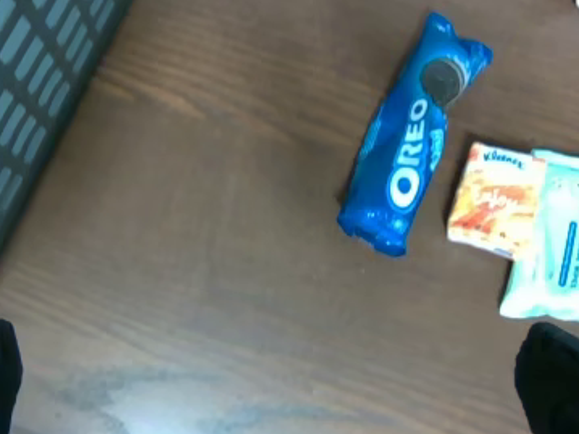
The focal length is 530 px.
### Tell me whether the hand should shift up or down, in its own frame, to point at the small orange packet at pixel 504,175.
down

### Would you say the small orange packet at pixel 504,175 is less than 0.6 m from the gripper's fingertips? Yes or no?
yes

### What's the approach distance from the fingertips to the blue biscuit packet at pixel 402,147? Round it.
0.28 m

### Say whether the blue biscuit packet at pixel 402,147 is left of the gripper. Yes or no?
no

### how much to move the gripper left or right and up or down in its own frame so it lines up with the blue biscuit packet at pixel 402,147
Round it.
right: 0.10 m / down: 0.08 m

